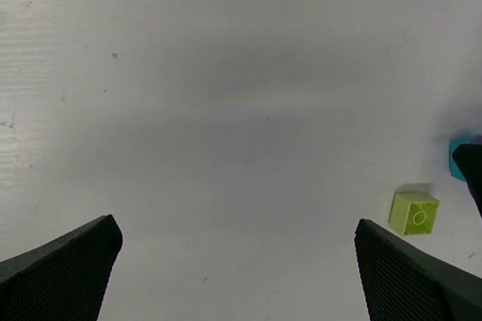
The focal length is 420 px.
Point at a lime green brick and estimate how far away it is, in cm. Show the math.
Position in the image: (415, 209)
Edges: (390, 213), (436, 213)
Size in the image = 436 - 390 = 46 px
Real size ~ 3.8 cm
Distance = focal length * real size / size in the image = 420 * 3.8 / 46 = 34.7 cm
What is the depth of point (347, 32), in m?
0.30
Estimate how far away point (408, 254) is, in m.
0.11
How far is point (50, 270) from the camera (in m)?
0.10
